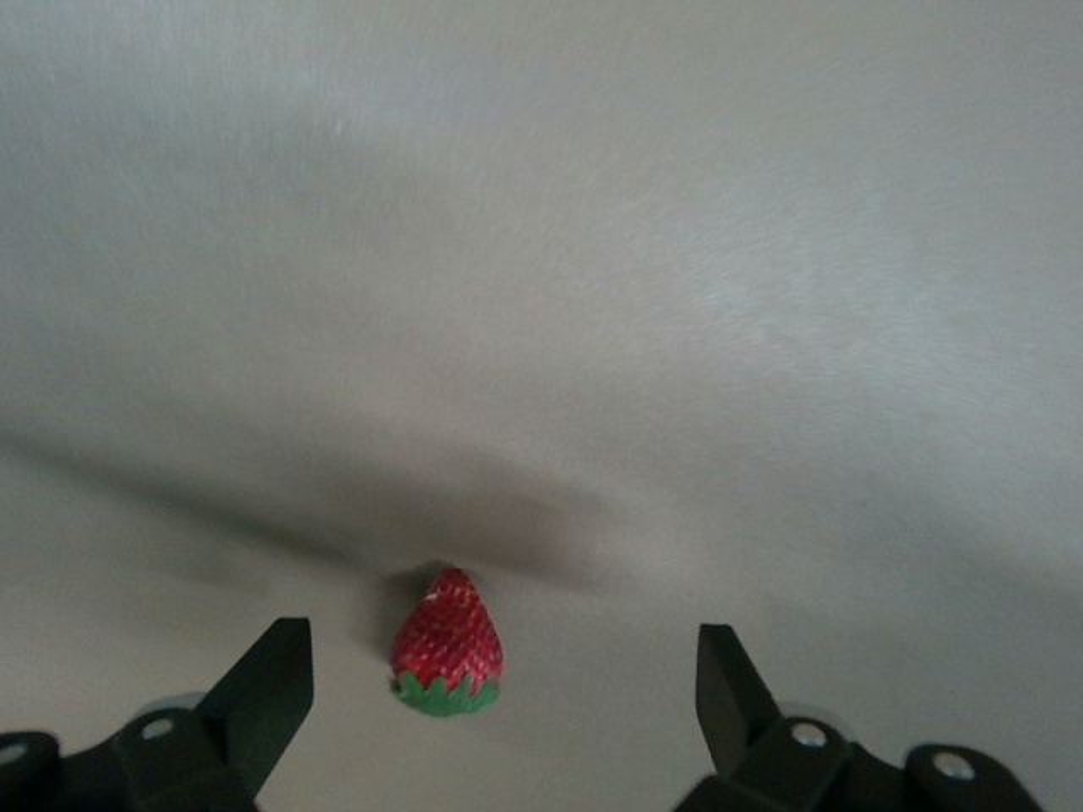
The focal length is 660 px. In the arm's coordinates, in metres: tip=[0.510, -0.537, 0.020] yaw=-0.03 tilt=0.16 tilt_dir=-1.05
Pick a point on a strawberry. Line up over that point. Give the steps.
Strawberry: pixel (449, 647)
Spot straight below the gripper: (504, 638)
Error right in the image ≈ -0.014 m
Error up in the image ≈ 0.005 m
Image right, in the arm's axes = (cos(yaw), sin(yaw)) = (cos(-0.03), sin(-0.03)) = (1.000, -0.030)
Image up, in the arm's axes = (-sin(yaw), cos(yaw)) = (0.030, 1.000)
Move = error right * image right + error up * image up = -0.014 * (1.000, -0.030) + 0.005 * (0.030, 1.000) = (-0.014, 0.005) m
New position = tip + move = (0.510, -0.537) + (-0.014, 0.005) = (0.496, -0.532) m
Length of the move = sqrt((-0.014)^2 + 0.005^2) = 0.015 m
Lined up before moving (within 0.02 m)? 0.015 < 0.02, so yes
